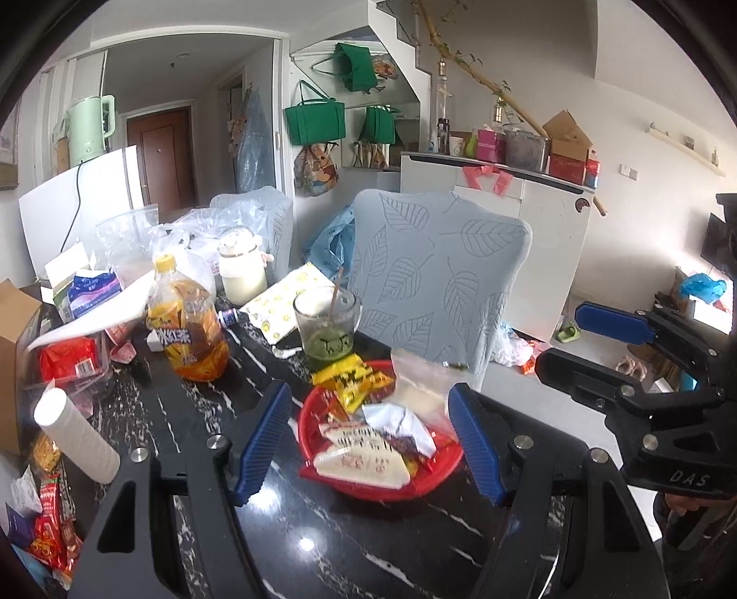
Please give distance of the surface at (207, 162) from the surface at (294, 128). Give it in metres.
1.86 m
Say the depth of the surface at (336, 171). Give it in metres.
2.00 m
distance camera the surface at (228, 108)
Give it in metres.
2.20 m
Report the depth value at the surface at (294, 128). Give it in metres.
1.58 m
distance from camera to the surface at (207, 162) in metres?
2.64 m
I want to know how far the surface at (336, 171) is from the surface at (292, 515). Give it in metres.
2.20 m
Which is the closer of the two, the surface at (521, 208) or the surface at (235, 164)?
The surface at (521, 208)
